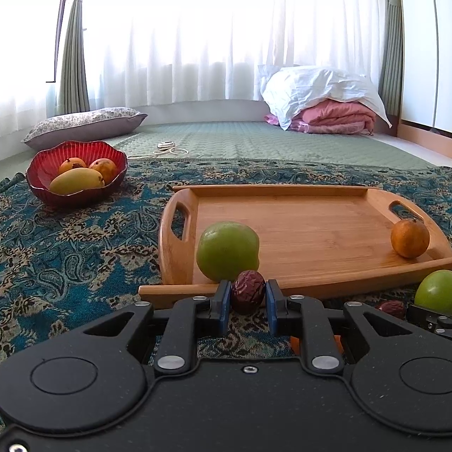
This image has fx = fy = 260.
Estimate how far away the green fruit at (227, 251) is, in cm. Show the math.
Real size ~ 5.2 cm
Edge pixels: (196, 251), (258, 251)
Size in pixels = 258 - 196 = 62 px
Depth = focal length * real size / size in pixels = 260 * 5.2 / 62 = 21.8 cm
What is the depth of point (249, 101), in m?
1.596
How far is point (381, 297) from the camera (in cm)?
23.4
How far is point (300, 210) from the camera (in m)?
0.395
